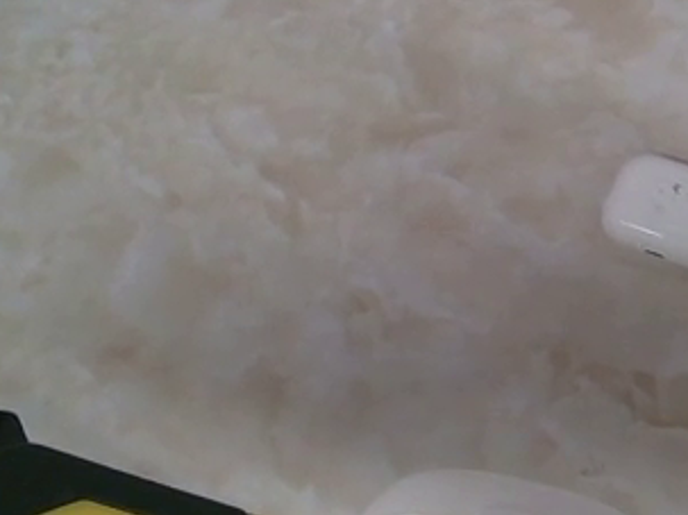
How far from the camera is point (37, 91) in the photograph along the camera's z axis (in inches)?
21.53

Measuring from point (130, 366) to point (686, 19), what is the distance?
32.1 centimetres

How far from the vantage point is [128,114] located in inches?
20.32

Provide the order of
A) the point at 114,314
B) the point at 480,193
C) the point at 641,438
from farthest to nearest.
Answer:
1. the point at 114,314
2. the point at 480,193
3. the point at 641,438

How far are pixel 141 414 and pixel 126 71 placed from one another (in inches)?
8.35

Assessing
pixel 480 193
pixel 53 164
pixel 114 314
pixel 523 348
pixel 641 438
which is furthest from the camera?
pixel 53 164

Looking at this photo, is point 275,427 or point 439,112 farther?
point 439,112

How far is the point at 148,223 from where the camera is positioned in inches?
18.63

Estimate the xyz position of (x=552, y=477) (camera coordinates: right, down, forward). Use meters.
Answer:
(0.083, 0.088, 0.346)

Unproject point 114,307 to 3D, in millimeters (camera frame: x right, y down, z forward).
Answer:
(-108, 24, 454)

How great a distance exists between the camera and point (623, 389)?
354mm

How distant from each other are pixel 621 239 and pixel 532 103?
9.8 cm

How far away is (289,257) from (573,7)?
19.7cm

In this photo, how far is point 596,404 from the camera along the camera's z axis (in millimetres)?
355

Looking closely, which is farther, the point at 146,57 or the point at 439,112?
the point at 146,57

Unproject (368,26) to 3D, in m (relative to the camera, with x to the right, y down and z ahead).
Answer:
(0.015, -0.127, 0.495)

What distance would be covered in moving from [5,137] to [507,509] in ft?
1.561

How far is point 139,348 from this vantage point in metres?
0.437

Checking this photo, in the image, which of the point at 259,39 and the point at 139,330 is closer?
the point at 139,330

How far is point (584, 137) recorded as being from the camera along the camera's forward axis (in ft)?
1.373

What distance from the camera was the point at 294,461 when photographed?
0.385 metres

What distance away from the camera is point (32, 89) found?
0.549 meters

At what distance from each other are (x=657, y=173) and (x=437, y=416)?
0.464 ft
